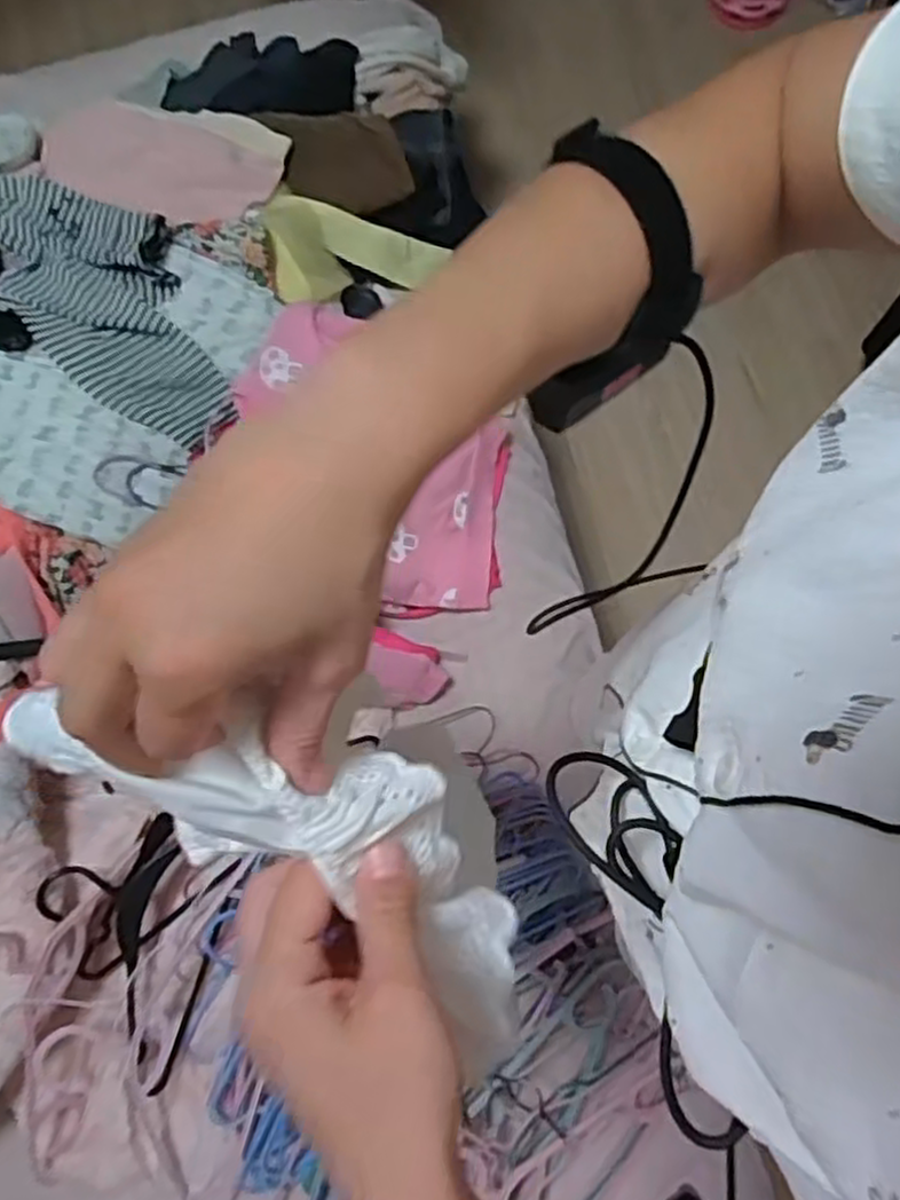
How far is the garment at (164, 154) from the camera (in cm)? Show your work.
Endpoints: (41, 150), (281, 179)
Physical span ≈ 27.6 cm
Span in pixels = sqrt((281 - 41)^2 + (179 - 150)^2) = 242 px
Focal length ≈ 830 px
Distance = focal length * physical span / span in pixels = 830 * 27.6 / 242 = 94.7 cm
